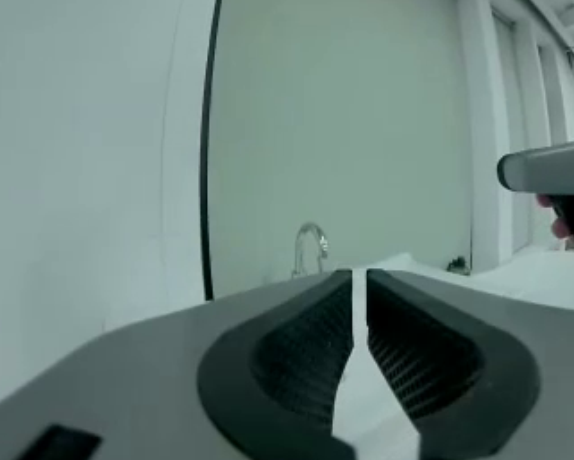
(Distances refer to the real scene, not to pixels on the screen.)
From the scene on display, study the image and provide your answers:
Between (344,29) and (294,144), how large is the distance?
595 mm

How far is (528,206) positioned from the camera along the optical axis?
194.1cm

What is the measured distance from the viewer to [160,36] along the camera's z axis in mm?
611

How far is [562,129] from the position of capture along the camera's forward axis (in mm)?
2022

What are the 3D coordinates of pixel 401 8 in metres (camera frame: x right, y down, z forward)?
(0.582, -1.201, 1.050)

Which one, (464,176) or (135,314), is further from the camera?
(464,176)

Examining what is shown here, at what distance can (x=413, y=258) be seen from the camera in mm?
1325

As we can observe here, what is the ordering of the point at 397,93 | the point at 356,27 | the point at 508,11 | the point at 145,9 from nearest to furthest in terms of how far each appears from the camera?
the point at 145,9
the point at 356,27
the point at 397,93
the point at 508,11

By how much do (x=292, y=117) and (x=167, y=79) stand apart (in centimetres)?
45.8

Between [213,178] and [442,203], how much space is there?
1.212 m

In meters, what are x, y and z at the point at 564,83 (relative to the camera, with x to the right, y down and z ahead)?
(3.583, -1.691, 1.967)

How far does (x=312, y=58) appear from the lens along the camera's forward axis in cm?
92.3

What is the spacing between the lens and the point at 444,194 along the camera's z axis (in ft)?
4.482

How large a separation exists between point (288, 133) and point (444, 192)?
0.996 meters

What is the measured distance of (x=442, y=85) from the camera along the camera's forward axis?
1259 mm

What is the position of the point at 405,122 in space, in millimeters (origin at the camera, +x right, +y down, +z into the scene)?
(575, -516, 1170)

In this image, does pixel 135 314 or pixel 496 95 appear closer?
pixel 135 314

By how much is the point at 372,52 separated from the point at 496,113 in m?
1.008

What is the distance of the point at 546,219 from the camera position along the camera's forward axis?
185.3cm

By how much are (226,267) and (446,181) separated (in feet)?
4.061

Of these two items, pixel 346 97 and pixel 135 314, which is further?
pixel 346 97

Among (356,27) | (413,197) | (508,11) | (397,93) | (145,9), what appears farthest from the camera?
(508,11)

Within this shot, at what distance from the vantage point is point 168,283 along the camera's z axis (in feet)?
2.462
